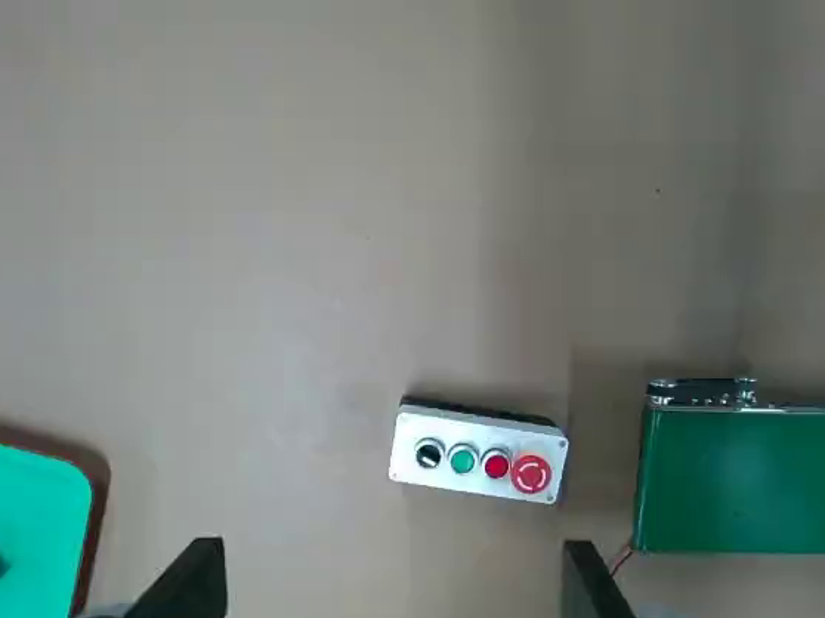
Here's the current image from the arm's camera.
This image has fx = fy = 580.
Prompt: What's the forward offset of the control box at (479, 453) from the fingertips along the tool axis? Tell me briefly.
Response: Close to 0.40 m.

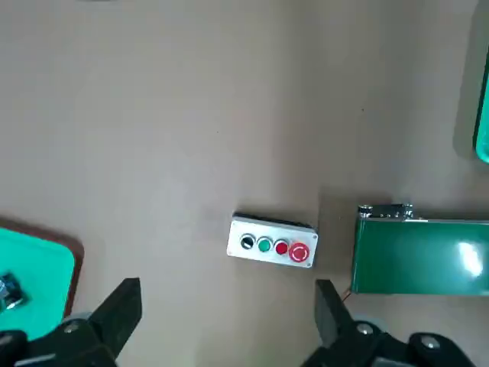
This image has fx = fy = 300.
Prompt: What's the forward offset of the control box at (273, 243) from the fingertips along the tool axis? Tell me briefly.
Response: Close to 0.40 m.

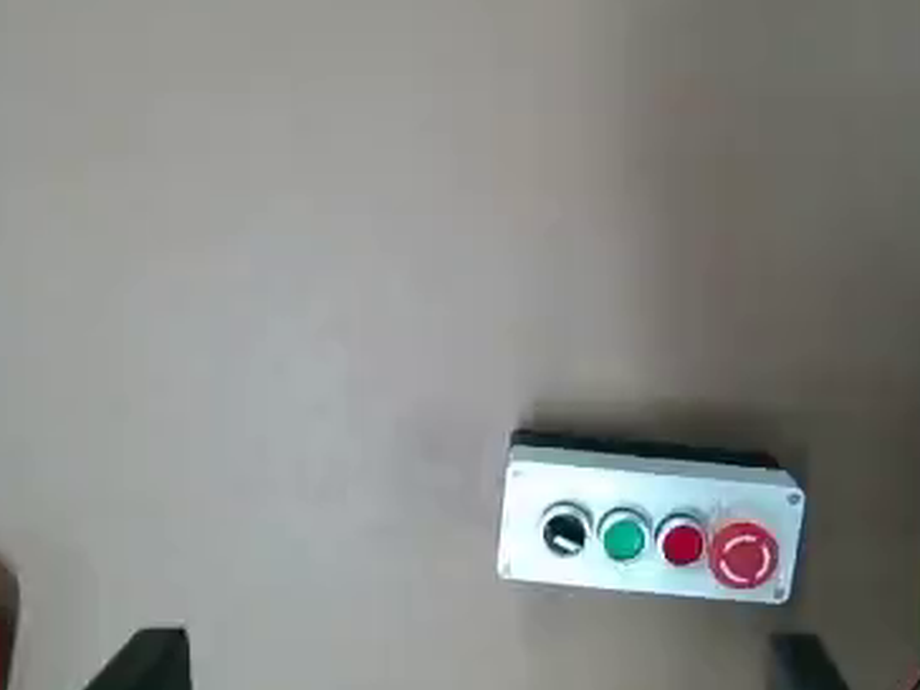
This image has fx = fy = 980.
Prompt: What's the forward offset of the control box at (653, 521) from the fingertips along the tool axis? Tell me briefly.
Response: Close to 0.39 m.

